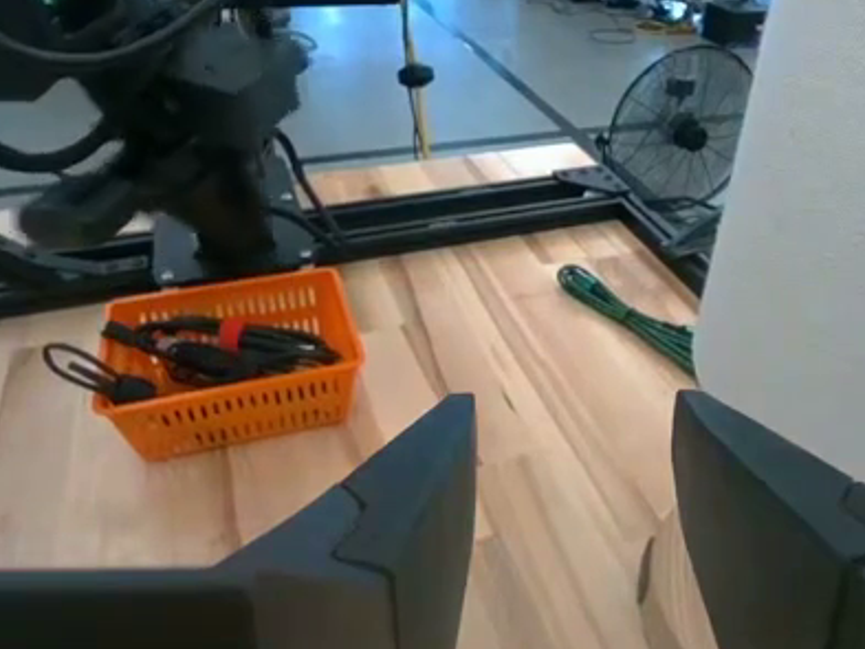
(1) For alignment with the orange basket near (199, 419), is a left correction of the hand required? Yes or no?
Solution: yes
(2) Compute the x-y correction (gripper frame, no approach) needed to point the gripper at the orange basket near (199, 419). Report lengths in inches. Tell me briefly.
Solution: The gripper should go 7.8 inches left and 6.2 inches down.
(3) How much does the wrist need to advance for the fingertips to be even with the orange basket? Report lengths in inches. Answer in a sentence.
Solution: The gripper's remaining advance to be level with the orange basket is 10.7 inches.
